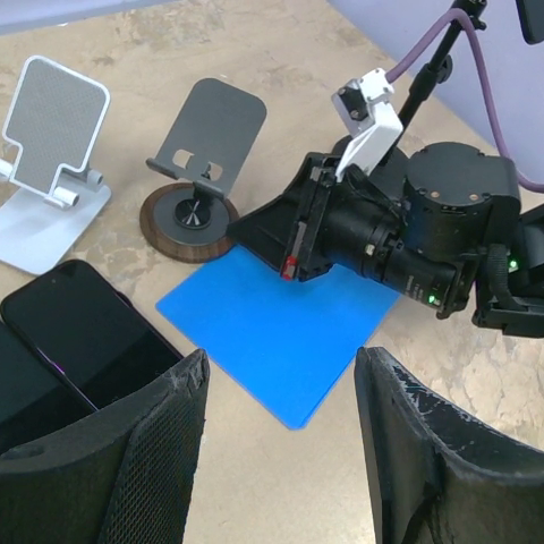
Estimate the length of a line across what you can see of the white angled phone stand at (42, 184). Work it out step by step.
Real span ≈ 15.9 cm
Edge pixels: (8, 263), (90, 78)
Apparent span = sqrt((90 - 8)^2 + (263 - 78)^2) = 202 px
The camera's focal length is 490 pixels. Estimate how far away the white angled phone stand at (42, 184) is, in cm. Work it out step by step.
Depth = focal length * real span / apparent span = 490 * 15.9 / 202 = 38.6 cm
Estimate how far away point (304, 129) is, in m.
0.599
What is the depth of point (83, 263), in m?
0.399
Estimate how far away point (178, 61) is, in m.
0.584
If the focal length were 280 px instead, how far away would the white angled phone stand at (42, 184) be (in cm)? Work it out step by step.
Depth = focal length * real span / apparent span = 280 * 15.9 / 202 = 22.0 cm
